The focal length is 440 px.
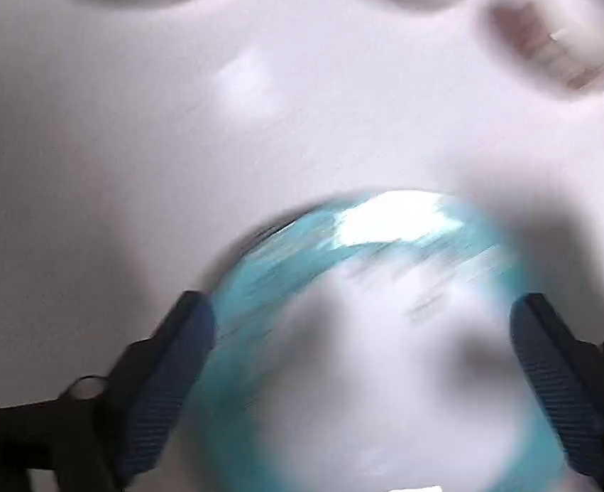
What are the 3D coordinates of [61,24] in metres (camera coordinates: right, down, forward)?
(-0.244, -0.200, 0.335)

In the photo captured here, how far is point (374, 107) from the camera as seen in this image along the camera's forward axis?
13.94 inches

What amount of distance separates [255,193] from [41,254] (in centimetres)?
16.5

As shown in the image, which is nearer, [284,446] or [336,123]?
[284,446]

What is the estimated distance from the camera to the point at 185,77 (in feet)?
1.100

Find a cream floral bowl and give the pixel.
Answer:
(567, 30)

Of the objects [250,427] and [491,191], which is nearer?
[250,427]

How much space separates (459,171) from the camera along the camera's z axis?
342 mm

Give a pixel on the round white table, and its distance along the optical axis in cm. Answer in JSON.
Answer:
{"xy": [56, 188], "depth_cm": 28.7}

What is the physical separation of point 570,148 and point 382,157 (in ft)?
0.706

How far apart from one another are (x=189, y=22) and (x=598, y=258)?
17.28 inches

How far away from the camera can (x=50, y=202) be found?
283 mm

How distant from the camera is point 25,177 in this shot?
11.21 inches

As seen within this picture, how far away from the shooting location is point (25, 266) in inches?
10.36

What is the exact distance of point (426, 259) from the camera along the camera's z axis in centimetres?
29.7

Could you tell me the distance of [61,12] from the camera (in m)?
0.340

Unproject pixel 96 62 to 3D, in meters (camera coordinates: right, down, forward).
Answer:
(-0.186, -0.150, 0.326)

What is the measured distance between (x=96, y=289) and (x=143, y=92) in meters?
0.162

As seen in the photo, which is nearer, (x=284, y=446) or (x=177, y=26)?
(x=284, y=446)
